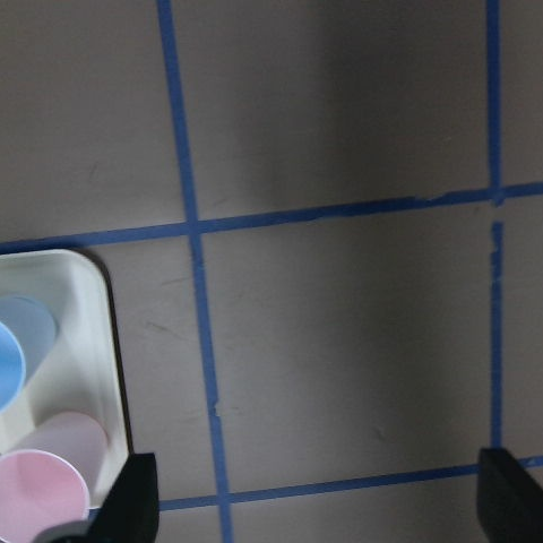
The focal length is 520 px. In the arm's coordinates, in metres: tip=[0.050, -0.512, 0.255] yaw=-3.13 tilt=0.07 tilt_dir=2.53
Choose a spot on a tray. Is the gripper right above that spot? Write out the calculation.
Tray: at (78, 378)
Spot straight below the gripper: (273, 295)
Gap right in the image ≈ -0.161 m
Gap up in the image ≈ -0.065 m
Image right, in the arm's axes = (cos(yaw), sin(yaw)) = (cos(-3.13), sin(-3.13)) = (-1.000, -0.012)
Image up, in the arm's axes = (-sin(yaw), cos(yaw)) = (0.012, -1.000)
Move = gap right · image right + gap up · image up = -0.161 · (-1.000, -0.012) + (-0.065) · (0.012, -1.000) = (0.160, 0.067) m
Goal = tip + move = (0.050, -0.512) + (0.160, 0.067) = (0.210, -0.445) m
Length of the move = √(0.160² + 0.067²) = 0.173 m
Lined up (within 0.02 m)? 0.173 ≥ 0.02, so no
